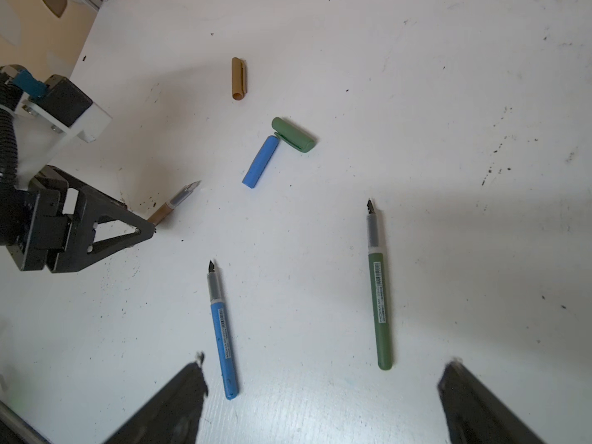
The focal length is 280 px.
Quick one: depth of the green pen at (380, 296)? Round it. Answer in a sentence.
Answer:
The green pen at (380, 296) lies at roughly 0.21 metres from the camera.
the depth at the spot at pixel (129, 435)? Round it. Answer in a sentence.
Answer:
Measured from the camera, the spot at pixel (129, 435) is 0.07 metres away.
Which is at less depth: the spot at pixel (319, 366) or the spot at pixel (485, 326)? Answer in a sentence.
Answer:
Out of the spot at pixel (319, 366) and the spot at pixel (485, 326), closest to the camera is the spot at pixel (485, 326).
